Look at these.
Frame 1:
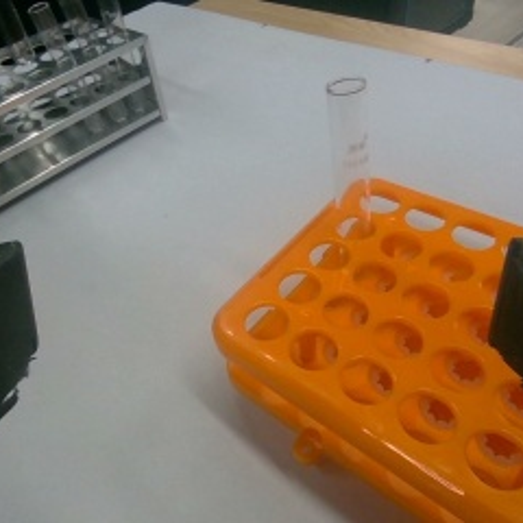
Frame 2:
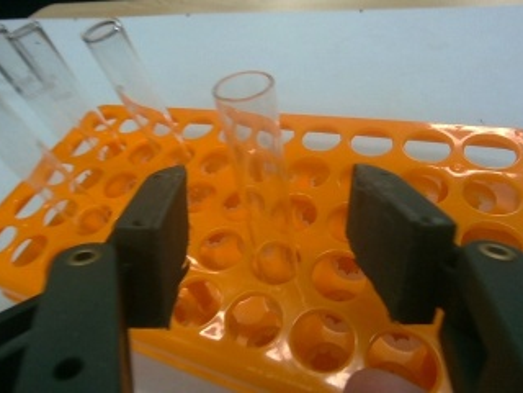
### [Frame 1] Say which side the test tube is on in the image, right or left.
right

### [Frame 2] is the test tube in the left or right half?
left

